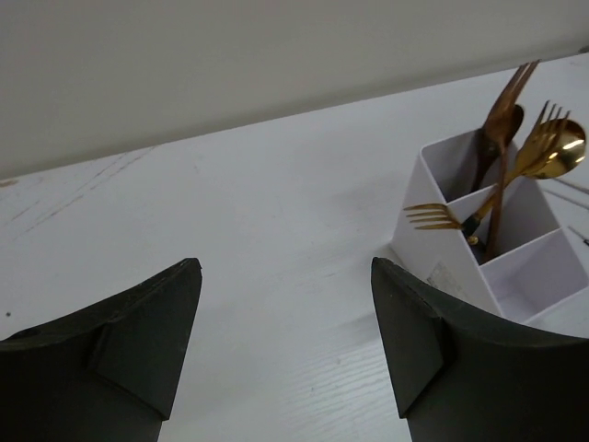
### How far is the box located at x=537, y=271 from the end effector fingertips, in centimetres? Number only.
28.9

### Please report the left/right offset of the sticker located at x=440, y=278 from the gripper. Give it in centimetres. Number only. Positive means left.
-13.7

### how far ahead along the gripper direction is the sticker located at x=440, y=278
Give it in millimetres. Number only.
87

